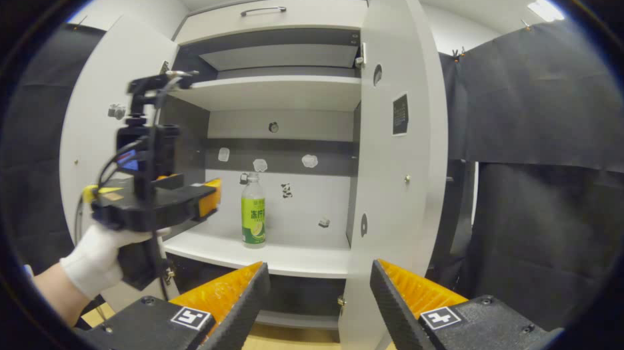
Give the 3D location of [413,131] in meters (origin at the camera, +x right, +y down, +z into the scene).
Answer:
(0.083, -0.041, 0.159)

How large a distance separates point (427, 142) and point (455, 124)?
1001 millimetres

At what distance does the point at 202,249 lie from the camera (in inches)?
17.28

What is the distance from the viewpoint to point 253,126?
2.081 feet

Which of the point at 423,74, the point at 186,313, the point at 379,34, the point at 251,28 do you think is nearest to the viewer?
the point at 186,313

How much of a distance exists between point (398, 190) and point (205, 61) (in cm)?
70.8

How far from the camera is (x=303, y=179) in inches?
24.83

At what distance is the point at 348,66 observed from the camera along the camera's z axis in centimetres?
62.7

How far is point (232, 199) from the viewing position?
652mm

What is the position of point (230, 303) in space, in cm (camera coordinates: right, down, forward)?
(-4.3, 7.5, 8.6)

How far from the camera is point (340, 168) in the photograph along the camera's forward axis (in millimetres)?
621

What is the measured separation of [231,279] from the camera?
0.366 feet

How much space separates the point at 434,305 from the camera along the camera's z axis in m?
0.07

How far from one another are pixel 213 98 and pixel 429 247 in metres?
0.60

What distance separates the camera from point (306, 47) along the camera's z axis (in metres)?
0.51

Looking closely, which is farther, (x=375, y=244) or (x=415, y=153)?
(x=375, y=244)

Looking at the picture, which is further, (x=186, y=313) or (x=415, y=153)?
(x=415, y=153)

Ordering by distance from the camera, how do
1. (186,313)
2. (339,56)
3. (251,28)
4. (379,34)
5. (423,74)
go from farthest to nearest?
1. (339,56)
2. (251,28)
3. (379,34)
4. (423,74)
5. (186,313)

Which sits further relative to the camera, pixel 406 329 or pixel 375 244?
pixel 375 244

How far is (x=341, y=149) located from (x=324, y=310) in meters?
0.54

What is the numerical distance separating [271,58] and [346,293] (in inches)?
30.22

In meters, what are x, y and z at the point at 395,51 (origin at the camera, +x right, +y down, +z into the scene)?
(0.090, -0.155, 0.184)

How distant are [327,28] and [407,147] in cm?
42.9
